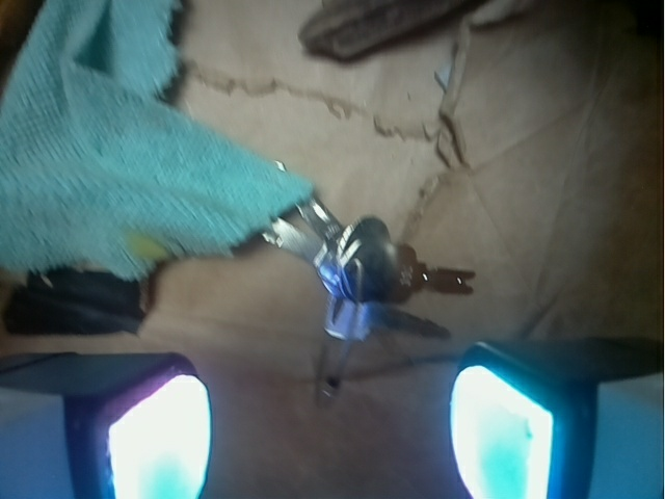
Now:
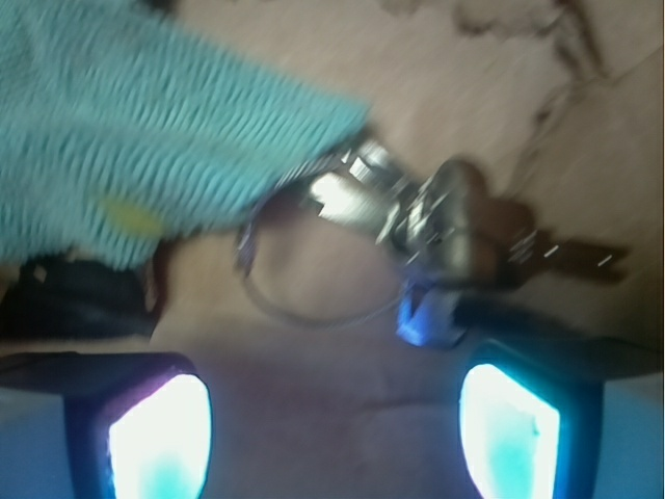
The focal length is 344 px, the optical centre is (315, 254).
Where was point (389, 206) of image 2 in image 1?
[322, 245]
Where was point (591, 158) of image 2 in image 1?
[454, 219]
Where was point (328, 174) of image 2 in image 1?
[283, 222]
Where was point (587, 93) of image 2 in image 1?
[454, 178]
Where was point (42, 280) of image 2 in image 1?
[51, 286]
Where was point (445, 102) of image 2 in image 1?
[364, 178]
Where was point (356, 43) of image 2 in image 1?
[309, 133]
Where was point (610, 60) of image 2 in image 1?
[471, 158]
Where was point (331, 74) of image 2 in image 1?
[291, 152]
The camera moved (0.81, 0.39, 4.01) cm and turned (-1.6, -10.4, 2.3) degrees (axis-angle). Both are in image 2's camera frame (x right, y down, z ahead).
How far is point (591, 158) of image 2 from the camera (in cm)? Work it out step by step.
Match in image 1: (454, 219)
Lens distortion: too large to triangulate
Depth: about 7.8 cm
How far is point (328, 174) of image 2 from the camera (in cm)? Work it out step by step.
Match in image 1: (283, 222)
Lens distortion: small
Without the rotation = (283, 222) rotated by (1.6, 10.4, -2.3) degrees = (344, 212)
Parallax in y = 212 - 174 = 38 px
Pixels from centre = 212 - 254 = -42 px
Depth = (focal length * move down - pixels from centre * move ahead) / parallax = (344 * 0.39 - (-42) * 4.01) / 38 = (134.16 - (-168.42)) / 38 = 302.58 / 38 = 8.0 cm
